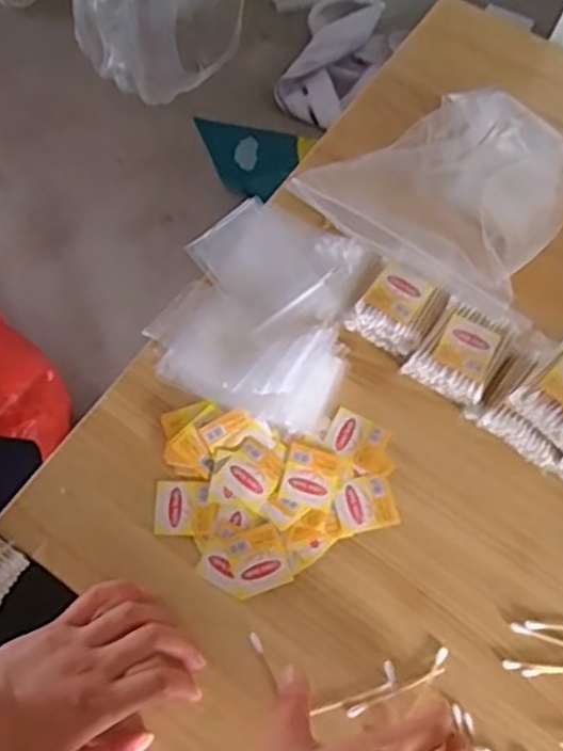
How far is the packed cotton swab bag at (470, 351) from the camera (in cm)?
58.0
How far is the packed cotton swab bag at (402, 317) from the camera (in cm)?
59.3
